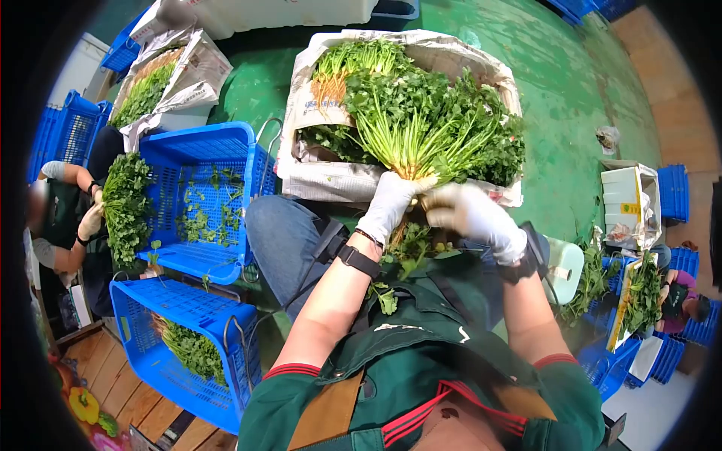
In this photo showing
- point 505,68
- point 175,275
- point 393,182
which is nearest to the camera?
point 393,182

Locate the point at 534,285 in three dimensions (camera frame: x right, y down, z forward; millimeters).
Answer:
(224, 73, 266)

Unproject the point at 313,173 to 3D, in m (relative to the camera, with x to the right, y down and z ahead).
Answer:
(-0.134, -0.128, 0.474)

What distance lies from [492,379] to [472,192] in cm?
23.3

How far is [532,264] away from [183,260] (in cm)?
90.4

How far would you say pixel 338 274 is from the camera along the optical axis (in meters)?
0.319

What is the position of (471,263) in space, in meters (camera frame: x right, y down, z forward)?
(0.225, 0.071, 0.513)

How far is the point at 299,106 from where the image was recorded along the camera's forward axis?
1.397 ft

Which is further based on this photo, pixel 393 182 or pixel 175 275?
pixel 175 275

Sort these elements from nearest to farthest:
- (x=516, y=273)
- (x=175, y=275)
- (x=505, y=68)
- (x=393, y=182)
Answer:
1. (x=516, y=273)
2. (x=393, y=182)
3. (x=505, y=68)
4. (x=175, y=275)

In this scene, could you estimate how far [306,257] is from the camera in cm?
38.0

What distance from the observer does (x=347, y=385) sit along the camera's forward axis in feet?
0.541

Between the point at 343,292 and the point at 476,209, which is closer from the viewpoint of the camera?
the point at 476,209

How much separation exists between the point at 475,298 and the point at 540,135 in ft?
2.949

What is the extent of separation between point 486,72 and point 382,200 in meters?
0.554

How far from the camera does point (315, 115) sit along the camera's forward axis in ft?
1.352

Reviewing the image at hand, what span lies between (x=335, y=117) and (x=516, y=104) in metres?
0.492

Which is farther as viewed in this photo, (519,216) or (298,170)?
(519,216)

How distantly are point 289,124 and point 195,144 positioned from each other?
0.493m

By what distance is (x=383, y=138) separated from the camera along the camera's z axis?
349 millimetres

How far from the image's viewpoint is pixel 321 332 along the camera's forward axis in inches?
10.85

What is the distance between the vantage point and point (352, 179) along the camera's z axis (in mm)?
474

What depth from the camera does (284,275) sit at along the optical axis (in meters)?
0.366
